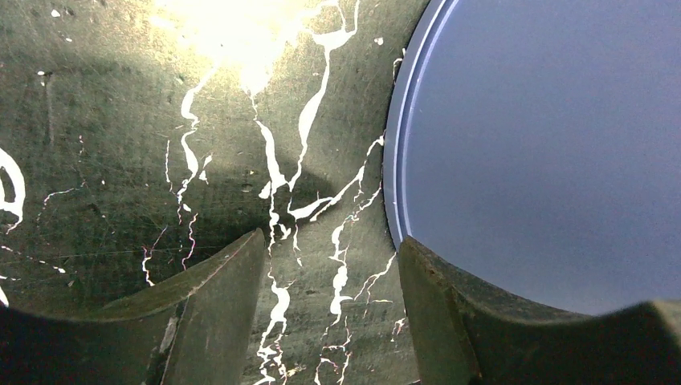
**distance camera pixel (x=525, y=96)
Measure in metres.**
0.133m

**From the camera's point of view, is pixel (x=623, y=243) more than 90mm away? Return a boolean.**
true

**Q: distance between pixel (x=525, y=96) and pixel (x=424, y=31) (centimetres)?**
5.4cm

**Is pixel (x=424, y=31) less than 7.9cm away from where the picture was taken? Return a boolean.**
false

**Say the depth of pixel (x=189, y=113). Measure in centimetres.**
12.4cm

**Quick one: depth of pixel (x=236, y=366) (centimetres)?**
11.1cm

